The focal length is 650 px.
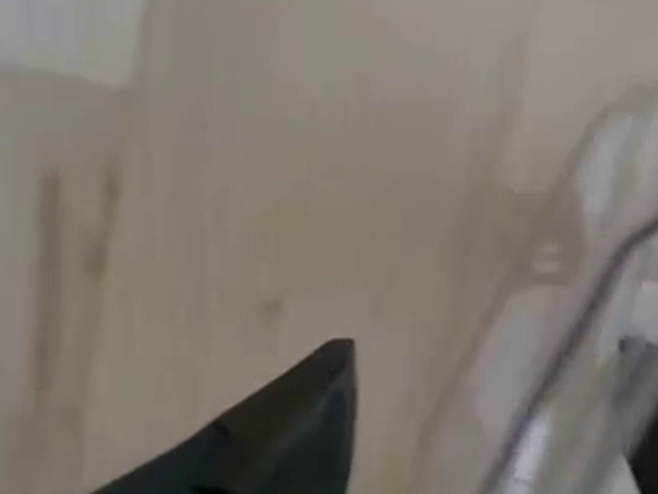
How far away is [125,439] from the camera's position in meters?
0.20

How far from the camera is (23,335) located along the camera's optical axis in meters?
0.20

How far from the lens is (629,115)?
0.17 meters

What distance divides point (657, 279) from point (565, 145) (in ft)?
0.15

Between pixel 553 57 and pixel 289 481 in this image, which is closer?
pixel 289 481

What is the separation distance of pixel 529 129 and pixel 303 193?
65 millimetres

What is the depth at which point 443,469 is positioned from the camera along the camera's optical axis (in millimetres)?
189

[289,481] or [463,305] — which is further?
[463,305]

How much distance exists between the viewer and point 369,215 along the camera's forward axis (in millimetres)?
184

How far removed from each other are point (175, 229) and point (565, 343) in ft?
0.37

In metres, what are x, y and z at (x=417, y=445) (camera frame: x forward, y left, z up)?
(0.190, -0.026, -0.058)

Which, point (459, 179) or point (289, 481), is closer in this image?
point (289, 481)

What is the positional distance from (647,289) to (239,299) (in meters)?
0.12

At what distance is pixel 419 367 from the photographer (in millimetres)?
187

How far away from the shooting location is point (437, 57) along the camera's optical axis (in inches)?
6.91

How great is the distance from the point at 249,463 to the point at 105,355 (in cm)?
14.1

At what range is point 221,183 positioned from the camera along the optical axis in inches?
7.33

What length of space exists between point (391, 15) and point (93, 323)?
11.9cm

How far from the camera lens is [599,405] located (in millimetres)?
177

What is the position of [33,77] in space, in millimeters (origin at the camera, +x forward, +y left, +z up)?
(186, 77, 44)

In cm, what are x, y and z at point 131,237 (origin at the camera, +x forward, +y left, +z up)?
(19.1, 5.4, 0.3)
